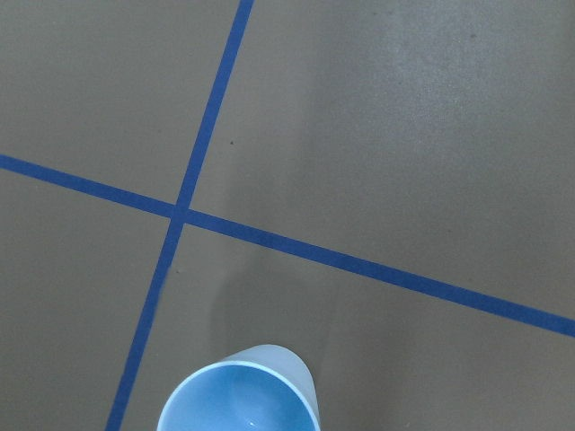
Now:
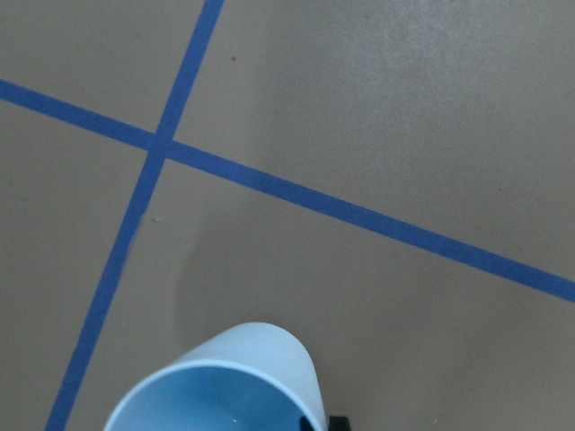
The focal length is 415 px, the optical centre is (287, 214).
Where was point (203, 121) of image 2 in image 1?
[211, 192]
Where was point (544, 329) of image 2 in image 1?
[496, 345]
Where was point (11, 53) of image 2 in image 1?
[67, 151]
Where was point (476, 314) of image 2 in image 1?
[437, 335]
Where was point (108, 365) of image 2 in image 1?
[148, 387]
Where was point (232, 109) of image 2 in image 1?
[232, 182]
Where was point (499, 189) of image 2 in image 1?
[449, 230]
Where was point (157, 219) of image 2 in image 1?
[180, 271]
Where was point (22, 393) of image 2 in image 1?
[84, 412]
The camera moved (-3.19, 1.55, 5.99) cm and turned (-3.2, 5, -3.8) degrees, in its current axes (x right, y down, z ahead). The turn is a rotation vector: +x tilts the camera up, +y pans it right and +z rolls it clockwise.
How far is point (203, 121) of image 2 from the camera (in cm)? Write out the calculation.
Same point in image 1: (211, 192)
Lens distortion: small
With the camera's turn undone = (211, 192) rotated by (3.2, -5, 3.8) degrees = (175, 162)
Disparity in y = 162 - 121 = 41 px
Pixels from centre = 162 - 214 = -52 px
Depth = (focal length · move down - pixels from centre · move ahead) / disparity = (415 · 1.55 - (-52) · 5.99) / 41 = (643.25 - (-311.48)) / 41 = 954.73 / 41 = 23.3 cm
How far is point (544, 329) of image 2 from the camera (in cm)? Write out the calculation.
Same point in image 1: (496, 345)
Lens distortion: small
With the camera's turn undone = (496, 345) rotated by (3.2, -5, 3.8) degrees = (442, 327)
Disparity in x = 442 - 544 = -102 px
Pixels from centre = 442 - 287 = 155 px
Depth = (focal length · move right - pixels from centre · move ahead) / disparity = (415 · (-3.19) - 155 · 5.99) / (-102) = (-1323.85 - 928.45) / (-102) = -2252.3 / (-102) = 22.1 cm
